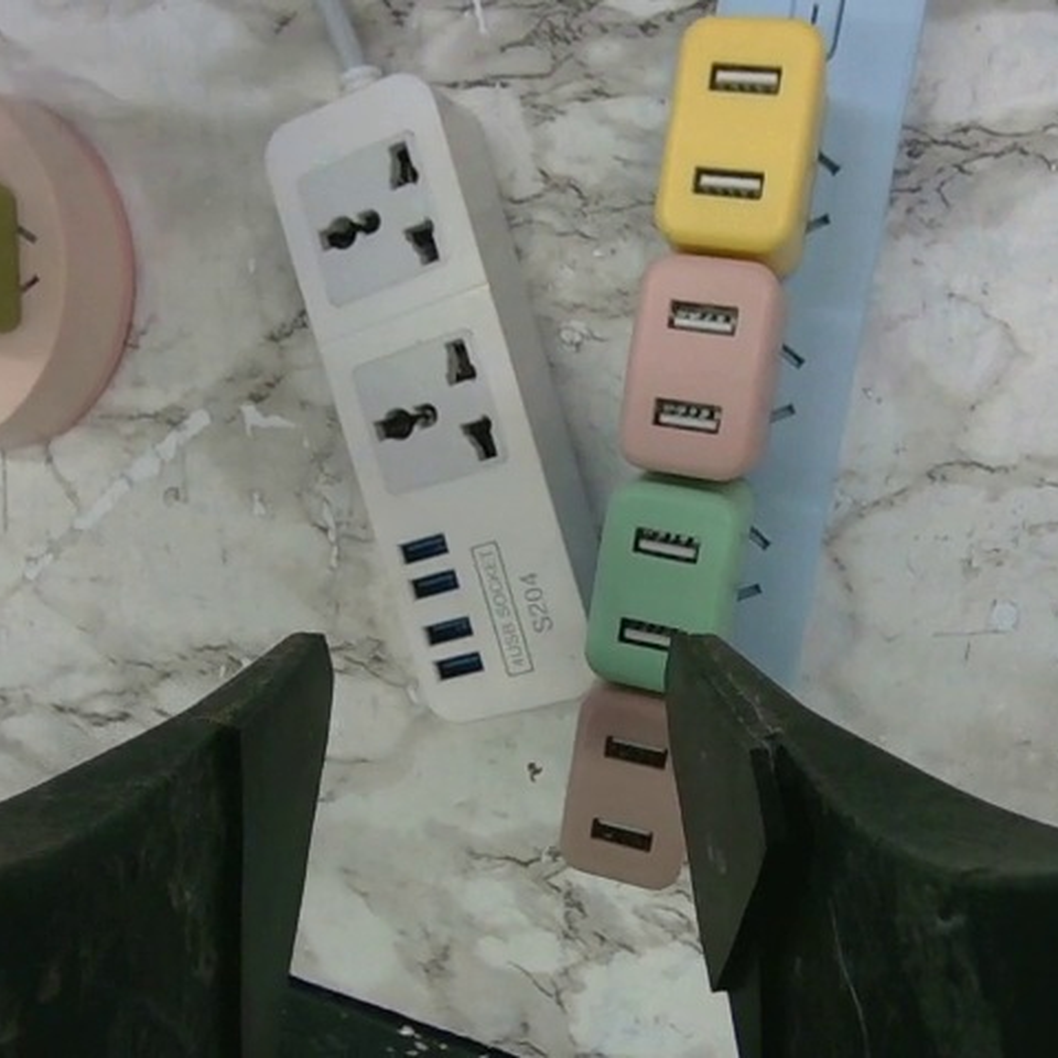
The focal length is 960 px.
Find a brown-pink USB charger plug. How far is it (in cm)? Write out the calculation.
Position in the image: (710, 318)
Edges: (686, 474), (719, 258)
Apparent size = √((719 - 686)² + (474 - 258)²) = 219 px
Physical size ≈ 3.9 cm
Distance from the camera = focal length × physical size / apparent size = 960 × 3.9 / 219 = 17.1 cm
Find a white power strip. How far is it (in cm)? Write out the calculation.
Position in the image: (378, 164)
Edges: (357, 90), (531, 705)
Apparent size = √((531 - 357)² + (705 - 90)²) = 639 px
Physical size ≈ 15.6 cm
Distance from the camera = focal length × physical size / apparent size = 960 × 15.6 / 639 = 23.4 cm
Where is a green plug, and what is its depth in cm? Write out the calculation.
Position in the image: (677, 523)
Edges: (646, 687), (685, 479)
Apparent size = √((685 - 646)² + (687 - 479)²) = 212 px
Physical size ≈ 4.1 cm
Distance from the camera = focal length × physical size / apparent size = 960 × 4.1 / 212 = 18.6 cm
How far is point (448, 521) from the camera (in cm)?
23.9
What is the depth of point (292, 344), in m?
0.278
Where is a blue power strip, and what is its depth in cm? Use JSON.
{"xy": [865, 137], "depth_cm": 20.4}
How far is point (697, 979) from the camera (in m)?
0.269
